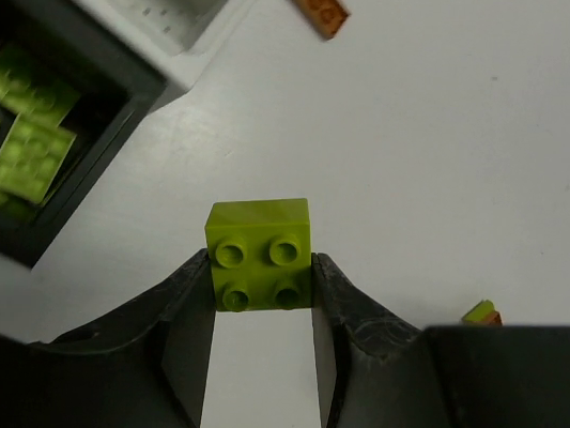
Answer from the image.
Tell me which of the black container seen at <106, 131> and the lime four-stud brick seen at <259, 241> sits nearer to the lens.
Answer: lime four-stud brick
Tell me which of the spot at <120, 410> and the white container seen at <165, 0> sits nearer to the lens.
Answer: spot at <120, 410>
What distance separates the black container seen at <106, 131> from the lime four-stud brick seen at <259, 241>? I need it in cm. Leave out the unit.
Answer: 11.2
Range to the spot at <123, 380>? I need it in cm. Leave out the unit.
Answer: 6.0
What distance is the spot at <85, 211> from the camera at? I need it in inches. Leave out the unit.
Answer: 12.2
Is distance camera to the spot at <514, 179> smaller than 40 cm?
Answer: No
